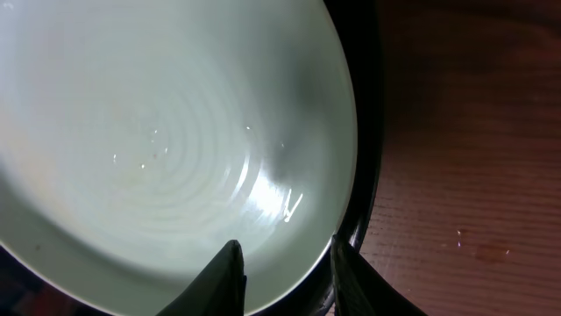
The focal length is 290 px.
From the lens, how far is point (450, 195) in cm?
11.8

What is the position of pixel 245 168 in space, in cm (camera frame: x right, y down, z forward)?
(-1.4, 0.5, 12.6)

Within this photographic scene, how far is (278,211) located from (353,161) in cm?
4.1

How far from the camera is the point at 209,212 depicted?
13.5cm

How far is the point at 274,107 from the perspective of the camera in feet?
0.38

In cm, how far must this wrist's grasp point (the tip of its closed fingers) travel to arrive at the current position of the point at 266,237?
3.6

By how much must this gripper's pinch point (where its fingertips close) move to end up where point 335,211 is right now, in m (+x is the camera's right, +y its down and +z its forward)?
(0.023, -0.013, 0.019)

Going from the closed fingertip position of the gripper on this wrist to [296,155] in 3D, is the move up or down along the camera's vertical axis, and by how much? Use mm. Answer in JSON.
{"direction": "up", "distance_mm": 35}

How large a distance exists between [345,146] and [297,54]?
0.127 feet

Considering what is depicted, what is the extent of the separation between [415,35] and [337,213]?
0.235ft

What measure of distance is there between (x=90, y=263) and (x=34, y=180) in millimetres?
53

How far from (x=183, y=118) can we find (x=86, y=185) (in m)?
0.07

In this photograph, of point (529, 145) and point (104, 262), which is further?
point (104, 262)

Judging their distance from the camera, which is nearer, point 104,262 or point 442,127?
point 442,127

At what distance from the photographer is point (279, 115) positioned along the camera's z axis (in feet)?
0.38

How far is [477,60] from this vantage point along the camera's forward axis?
0.328 ft

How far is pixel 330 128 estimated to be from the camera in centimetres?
10.9

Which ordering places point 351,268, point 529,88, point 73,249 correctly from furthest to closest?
point 73,249 > point 529,88 > point 351,268

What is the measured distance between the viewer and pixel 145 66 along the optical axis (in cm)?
11.9

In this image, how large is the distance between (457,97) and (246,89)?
0.263 ft

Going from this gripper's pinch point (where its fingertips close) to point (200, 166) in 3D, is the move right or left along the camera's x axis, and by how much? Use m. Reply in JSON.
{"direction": "left", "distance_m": 0.035}

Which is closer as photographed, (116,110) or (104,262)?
(116,110)

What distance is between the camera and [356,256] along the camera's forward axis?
0.08 m

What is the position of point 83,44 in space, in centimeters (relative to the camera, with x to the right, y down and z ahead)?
(-8.3, -4.8, 12.1)

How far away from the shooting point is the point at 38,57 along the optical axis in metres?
0.13

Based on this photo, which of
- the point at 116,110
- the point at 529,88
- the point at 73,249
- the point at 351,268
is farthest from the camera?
the point at 73,249

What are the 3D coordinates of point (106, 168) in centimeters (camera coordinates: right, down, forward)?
(-8.4, 0.6, 13.9)
